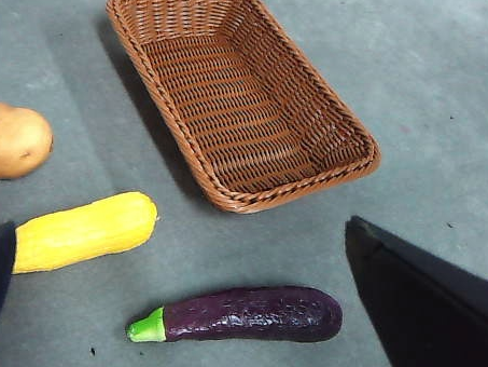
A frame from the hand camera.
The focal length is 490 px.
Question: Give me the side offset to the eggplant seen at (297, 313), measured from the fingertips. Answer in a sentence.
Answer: Lining my fingers up with the eggplant seen at (297, 313) takes a sideways move of 8.8 cm to the right.

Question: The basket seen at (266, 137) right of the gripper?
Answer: yep

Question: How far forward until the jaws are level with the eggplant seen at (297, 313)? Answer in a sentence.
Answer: The approach depth from the fingertips to the eggplant seen at (297, 313) is about 18.9 cm.

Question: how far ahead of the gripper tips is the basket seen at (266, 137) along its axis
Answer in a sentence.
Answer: Ignoring sideways offset, the basket seen at (266, 137) is ahead of the fingertips along the approach axis by 38.0 cm.

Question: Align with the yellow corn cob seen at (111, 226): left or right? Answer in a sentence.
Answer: Relative to the end effector, the yellow corn cob seen at (111, 226) falls on the left.

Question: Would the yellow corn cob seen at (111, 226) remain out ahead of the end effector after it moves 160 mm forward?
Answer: yep

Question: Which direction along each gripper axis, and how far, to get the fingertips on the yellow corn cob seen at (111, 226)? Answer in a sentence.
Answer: In the end effector's own frame, reaching the yellow corn cob seen at (111, 226) takes a move of 5.5 cm to the left, 12.6 cm down and 21.5 cm forward.

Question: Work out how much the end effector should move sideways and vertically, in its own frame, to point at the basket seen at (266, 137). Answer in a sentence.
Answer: The alignment correction needed for the basket seen at (266, 137) in the gripper frame is 9.1 cm to the right and 11.5 cm down.

